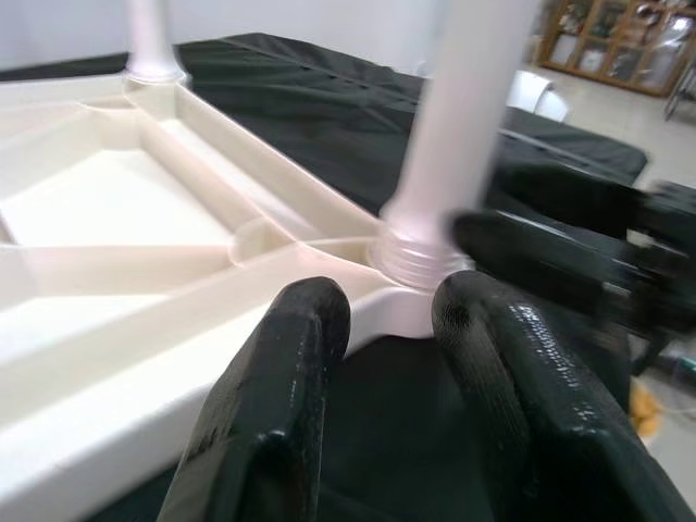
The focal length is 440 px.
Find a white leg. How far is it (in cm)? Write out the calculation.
Position in the image: (443, 182)
Edge pixels: (415, 124), (491, 149)
Size in the image = √((491 − 415)² + (149 − 124)²) = 80 px
True size ≈ 3.7 cm
Distance from the camera = focal length × true size / size in the image = 440 × 3.7 / 80 = 20.4 cm
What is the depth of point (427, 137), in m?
0.20
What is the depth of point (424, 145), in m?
0.21
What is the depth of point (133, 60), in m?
0.37
